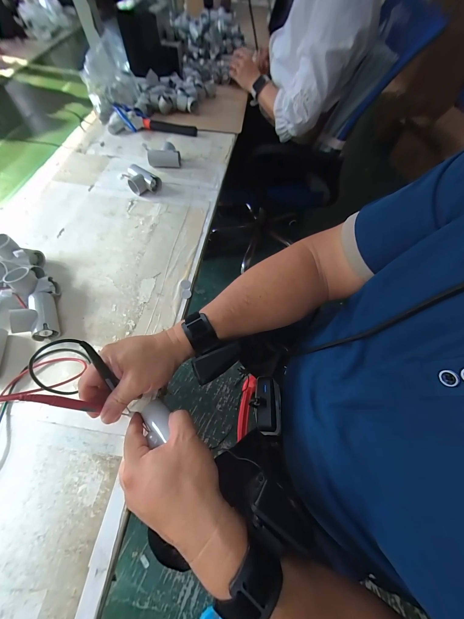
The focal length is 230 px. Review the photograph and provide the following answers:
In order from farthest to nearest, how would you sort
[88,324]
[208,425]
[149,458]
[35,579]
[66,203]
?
[208,425] > [66,203] > [88,324] > [35,579] > [149,458]

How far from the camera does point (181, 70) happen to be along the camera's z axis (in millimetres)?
802

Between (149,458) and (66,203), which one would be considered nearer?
(149,458)

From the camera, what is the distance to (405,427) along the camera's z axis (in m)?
0.188

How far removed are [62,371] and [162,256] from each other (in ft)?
0.828

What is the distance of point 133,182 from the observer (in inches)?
19.68

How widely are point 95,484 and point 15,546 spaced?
9.0 centimetres

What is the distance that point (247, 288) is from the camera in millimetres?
309

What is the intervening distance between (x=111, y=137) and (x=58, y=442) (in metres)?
0.736

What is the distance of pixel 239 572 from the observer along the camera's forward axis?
0.178 meters

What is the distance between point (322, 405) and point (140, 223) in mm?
475

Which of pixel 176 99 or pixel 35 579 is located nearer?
pixel 35 579

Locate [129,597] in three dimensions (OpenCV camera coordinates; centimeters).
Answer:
(-33.8, 95.0, 75.4)

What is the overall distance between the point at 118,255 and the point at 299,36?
707 mm

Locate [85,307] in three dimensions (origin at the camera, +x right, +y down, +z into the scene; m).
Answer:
(-0.252, -0.004, 0.393)

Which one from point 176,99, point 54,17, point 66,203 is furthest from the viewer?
point 54,17

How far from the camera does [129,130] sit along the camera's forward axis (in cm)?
63.3

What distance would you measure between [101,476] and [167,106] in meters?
0.912

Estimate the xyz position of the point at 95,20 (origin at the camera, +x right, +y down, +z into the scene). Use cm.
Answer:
(-37.6, -79.3, 62.6)

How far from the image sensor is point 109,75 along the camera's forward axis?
2.046 ft

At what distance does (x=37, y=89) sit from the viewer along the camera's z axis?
85.7 cm

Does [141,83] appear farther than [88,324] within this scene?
Yes

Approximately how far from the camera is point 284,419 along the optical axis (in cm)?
33.6
